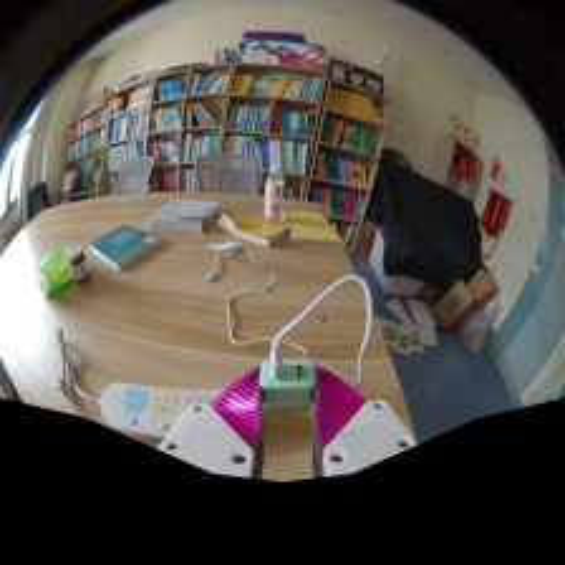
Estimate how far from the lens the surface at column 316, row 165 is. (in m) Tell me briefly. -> Depth: 1.80 m.
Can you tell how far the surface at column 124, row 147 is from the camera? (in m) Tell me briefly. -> It's about 1.46 m away.
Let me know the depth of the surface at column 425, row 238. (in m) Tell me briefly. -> Approximately 1.57 m.
